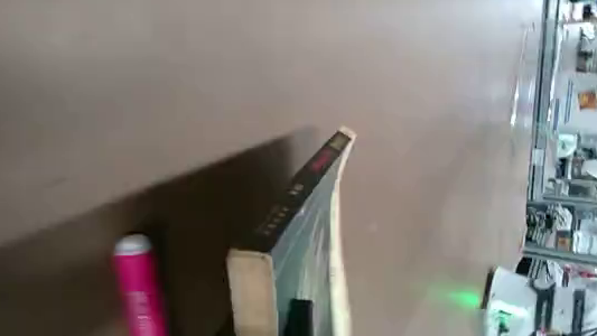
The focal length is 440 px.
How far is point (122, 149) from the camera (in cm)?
20.3
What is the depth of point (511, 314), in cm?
106.3
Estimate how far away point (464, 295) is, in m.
0.877
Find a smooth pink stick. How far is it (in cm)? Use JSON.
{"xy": [142, 299], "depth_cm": 20.8}
